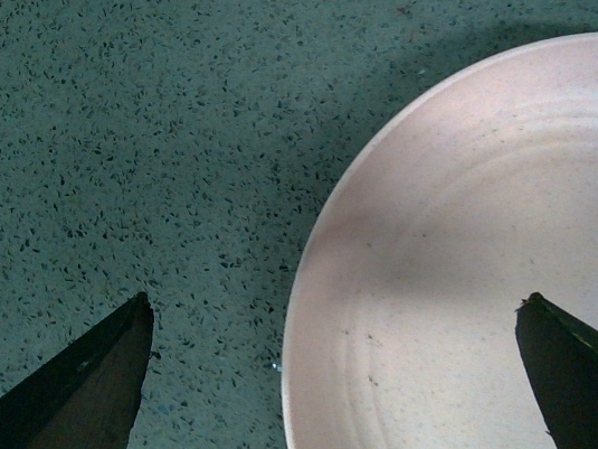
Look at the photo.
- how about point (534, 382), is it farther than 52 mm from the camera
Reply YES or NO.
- YES
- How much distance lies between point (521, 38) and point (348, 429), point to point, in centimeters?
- 16.5 cm
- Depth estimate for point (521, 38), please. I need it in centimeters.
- 17.9 cm
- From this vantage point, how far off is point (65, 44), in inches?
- 7.3 in
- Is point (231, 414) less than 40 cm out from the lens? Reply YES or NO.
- YES
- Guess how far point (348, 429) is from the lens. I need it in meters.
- 0.155 m
